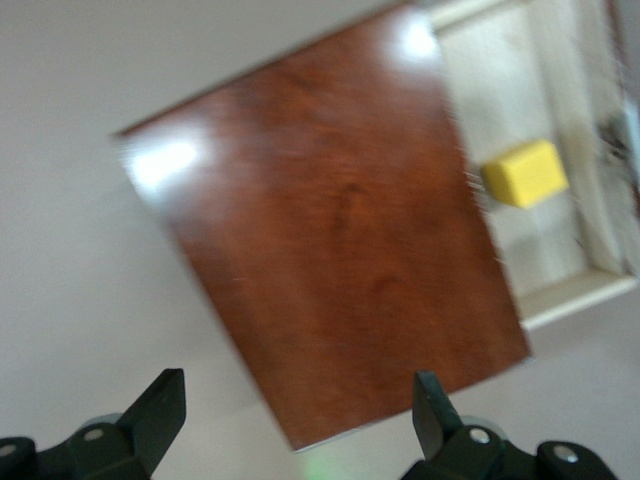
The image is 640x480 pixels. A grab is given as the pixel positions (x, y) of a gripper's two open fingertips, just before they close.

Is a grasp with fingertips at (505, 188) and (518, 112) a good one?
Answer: No

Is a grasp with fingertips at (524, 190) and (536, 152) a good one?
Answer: No

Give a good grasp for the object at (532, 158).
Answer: [[510, 138], [513, 211]]

